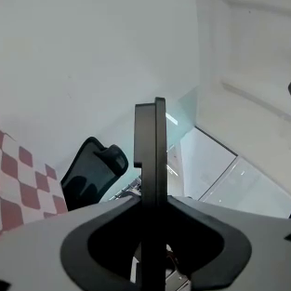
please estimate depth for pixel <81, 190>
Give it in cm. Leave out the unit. 100.5
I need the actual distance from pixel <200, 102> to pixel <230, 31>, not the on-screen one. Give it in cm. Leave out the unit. 112.1
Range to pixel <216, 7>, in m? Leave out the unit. 1.076
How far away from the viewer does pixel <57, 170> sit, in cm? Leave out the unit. 122.1
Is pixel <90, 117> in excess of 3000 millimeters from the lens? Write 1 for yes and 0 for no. 0
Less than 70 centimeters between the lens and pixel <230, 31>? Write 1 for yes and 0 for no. 0
